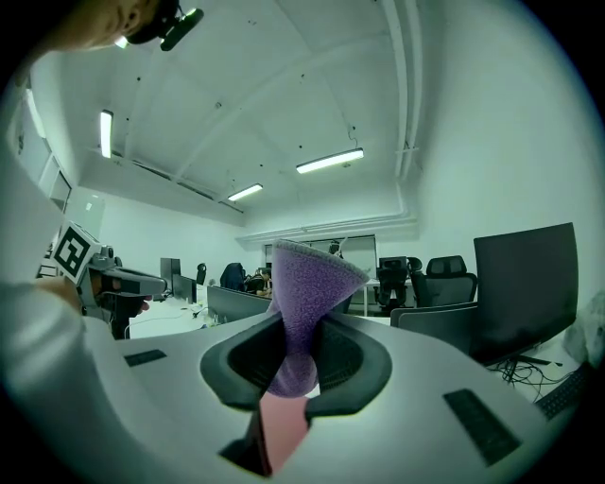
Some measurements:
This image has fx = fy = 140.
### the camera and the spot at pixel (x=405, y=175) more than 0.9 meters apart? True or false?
true

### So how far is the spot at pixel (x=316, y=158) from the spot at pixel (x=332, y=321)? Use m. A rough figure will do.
Approximately 3.3 meters.

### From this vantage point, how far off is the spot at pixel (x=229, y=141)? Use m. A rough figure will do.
I'd say 2.3 meters.

